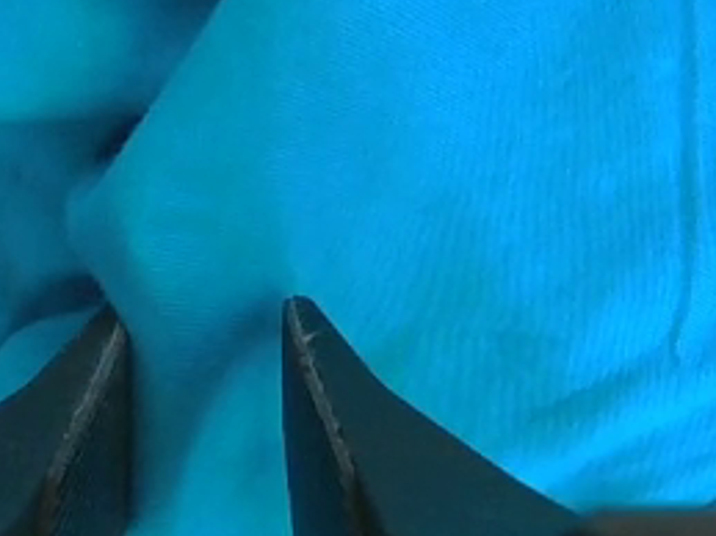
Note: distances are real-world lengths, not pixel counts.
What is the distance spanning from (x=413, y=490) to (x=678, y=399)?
83 mm

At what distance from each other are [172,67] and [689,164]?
0.068 metres

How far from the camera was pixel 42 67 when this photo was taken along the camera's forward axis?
0.447 feet

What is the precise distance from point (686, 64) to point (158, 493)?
0.290 ft

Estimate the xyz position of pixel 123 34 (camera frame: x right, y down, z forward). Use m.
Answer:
(-0.031, -0.030, 0.137)

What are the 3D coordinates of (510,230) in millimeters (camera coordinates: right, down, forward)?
(19, -5, 145)

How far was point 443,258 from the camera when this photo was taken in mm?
145

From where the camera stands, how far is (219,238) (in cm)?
13.6

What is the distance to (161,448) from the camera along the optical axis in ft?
0.476

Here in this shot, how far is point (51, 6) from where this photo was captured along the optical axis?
134mm

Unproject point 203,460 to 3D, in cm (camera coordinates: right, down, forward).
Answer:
(-2.1, 2.6, 14.9)

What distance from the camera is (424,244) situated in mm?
143

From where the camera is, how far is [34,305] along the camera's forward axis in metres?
0.165

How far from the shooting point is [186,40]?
0.140 metres

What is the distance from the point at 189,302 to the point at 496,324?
0.041m

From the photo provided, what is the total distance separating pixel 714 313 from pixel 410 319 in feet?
0.134

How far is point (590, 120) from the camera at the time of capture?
14.2cm
